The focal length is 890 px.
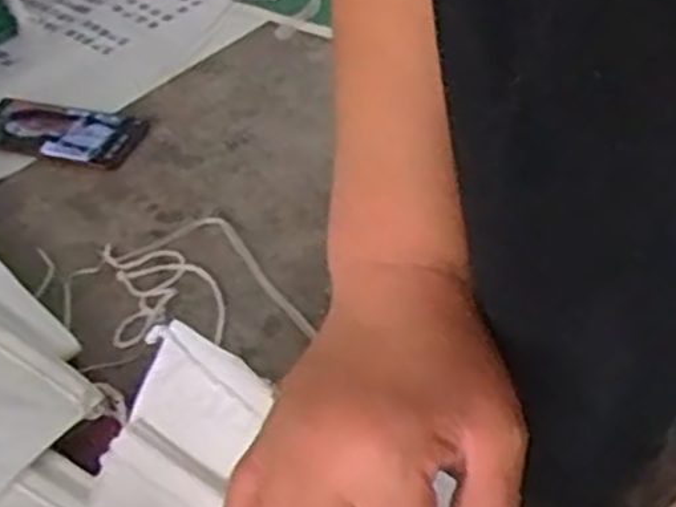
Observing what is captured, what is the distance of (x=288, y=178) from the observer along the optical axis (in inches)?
29.58

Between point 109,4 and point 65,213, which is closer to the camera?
point 65,213

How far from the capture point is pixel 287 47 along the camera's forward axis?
0.914 meters

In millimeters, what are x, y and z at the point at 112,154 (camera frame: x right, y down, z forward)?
(-195, -85, 768)

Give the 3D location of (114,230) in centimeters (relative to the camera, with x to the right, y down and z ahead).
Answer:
(-17.7, -1.8, 70.6)

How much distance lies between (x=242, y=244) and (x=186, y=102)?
0.203 meters

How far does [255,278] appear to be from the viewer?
66.4cm

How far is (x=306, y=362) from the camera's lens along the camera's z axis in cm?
33.9

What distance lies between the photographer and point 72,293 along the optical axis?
0.655 m

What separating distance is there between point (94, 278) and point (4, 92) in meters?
0.270

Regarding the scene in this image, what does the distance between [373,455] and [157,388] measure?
153 mm

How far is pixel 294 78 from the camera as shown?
869 millimetres

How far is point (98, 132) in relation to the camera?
0.780 m

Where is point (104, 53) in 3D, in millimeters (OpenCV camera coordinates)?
(-233, -200, 888)

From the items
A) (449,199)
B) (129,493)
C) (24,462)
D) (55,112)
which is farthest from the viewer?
(55,112)

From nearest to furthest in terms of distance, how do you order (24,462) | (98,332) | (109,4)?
(24,462) → (98,332) → (109,4)

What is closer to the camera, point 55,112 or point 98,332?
point 98,332

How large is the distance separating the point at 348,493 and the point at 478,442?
0.157 feet

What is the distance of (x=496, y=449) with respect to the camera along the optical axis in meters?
0.307

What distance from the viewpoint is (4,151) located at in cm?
76.7

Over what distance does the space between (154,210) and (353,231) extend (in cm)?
40.5

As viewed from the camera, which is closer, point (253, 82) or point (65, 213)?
point (65, 213)
